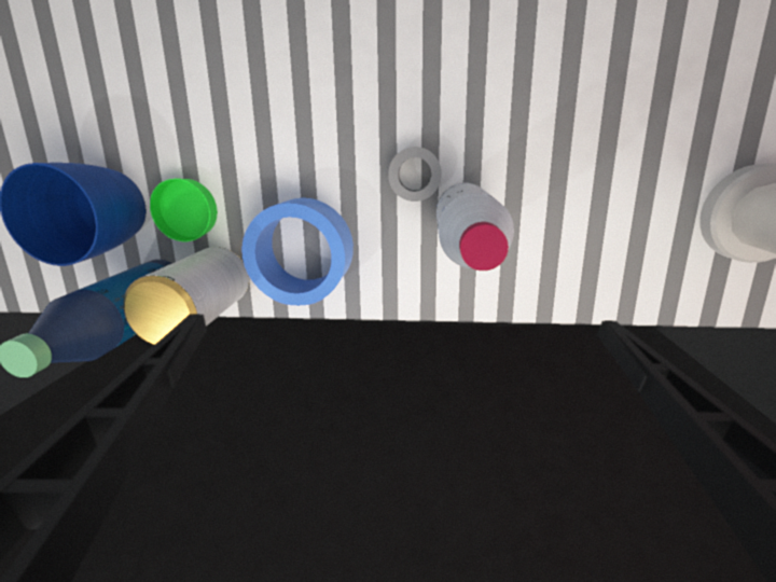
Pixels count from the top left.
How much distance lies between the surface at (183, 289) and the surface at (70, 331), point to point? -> roughly 3.6 in
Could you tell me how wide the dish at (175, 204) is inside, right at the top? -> roughly 2.4 in
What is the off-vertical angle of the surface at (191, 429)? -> roughly 0°
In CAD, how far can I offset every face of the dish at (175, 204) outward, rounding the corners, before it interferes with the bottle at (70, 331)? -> roughly 1.4 in
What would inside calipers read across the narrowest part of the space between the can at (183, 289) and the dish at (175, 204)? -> roughly 0.5 in
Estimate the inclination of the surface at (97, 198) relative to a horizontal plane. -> roughly 90°
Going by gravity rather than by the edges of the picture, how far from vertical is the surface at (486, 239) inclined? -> roughly 90°
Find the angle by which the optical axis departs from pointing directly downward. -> roughly 19°
